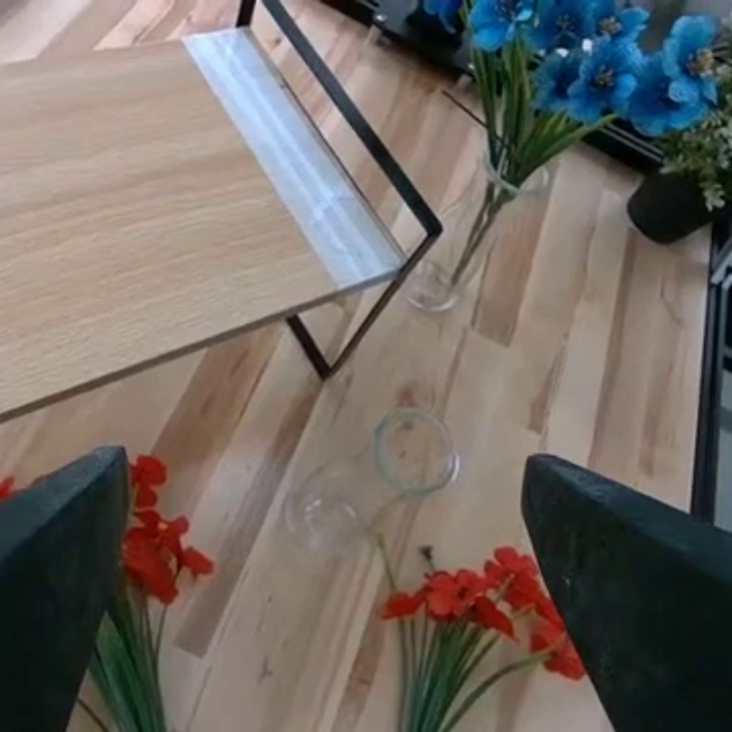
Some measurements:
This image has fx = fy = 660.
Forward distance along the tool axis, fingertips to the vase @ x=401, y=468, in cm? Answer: About 33 cm
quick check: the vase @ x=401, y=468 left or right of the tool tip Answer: Right
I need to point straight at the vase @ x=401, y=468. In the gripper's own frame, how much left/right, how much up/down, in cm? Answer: 8 cm to the right, then 17 cm down
